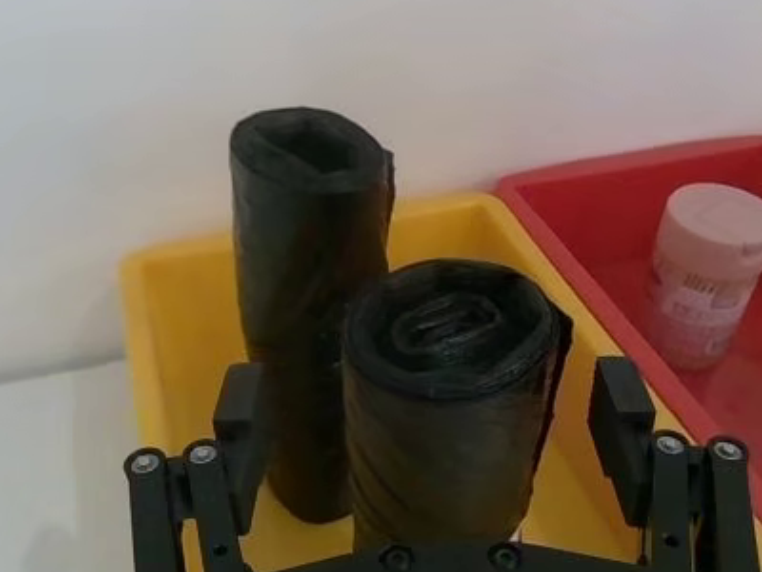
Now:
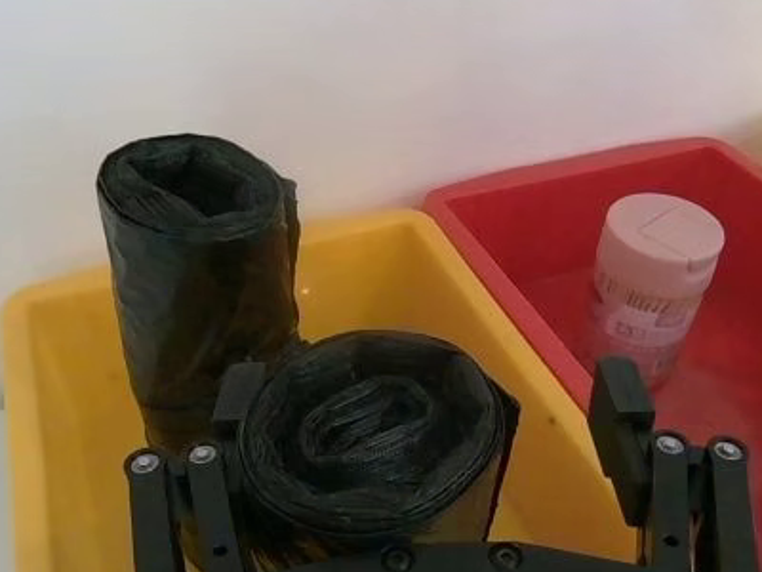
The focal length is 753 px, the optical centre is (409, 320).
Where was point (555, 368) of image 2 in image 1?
[615, 335]
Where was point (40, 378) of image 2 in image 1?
[154, 327]
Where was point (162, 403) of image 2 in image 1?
[272, 341]
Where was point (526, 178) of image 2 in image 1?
[591, 167]
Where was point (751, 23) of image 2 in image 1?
out of view
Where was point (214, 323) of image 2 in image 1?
[322, 266]
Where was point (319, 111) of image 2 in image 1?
[404, 99]
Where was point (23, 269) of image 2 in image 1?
[138, 235]
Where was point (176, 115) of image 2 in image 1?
[278, 99]
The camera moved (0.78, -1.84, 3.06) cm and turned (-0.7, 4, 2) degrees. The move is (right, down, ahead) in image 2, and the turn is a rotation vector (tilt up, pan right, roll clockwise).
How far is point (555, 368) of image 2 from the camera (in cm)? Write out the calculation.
Same point in image 1: (615, 335)
Lens distortion: small
With the camera's turn undone = (615, 335) rotated by (0.7, -4, -2) degrees = (560, 319)
Parallax in y = 319 − 368 = -49 px
Pixels from centre = 319 − 320 = -1 px
Depth = (focal length × move down − pixels from centre × move ahead) / parallax = (753 × (-1.84) − (-1) × 3.06) / (-49) = (-1385.52 − (-3.06)) / (-49) = -1382.46 / (-49) = 28.2 cm
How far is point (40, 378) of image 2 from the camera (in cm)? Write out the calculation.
Same point in image 1: (154, 327)
Lens distortion: small
With the camera's turn undone = (154, 327) rotated by (0.7, -4, -2) degrees = (94, 328)
Parallax in x = 94 − 40 = 54 px
Pixels from centre = 94 − 409 = -315 px
Depth = (focal length × move right − pixels from centre × move ahead) / parallax = (753 × 0.78 − (-315) × 3.06) / 54 = (587.34 − (-963.9)) / 54 = 1551.24 / 54 = 28.7 cm
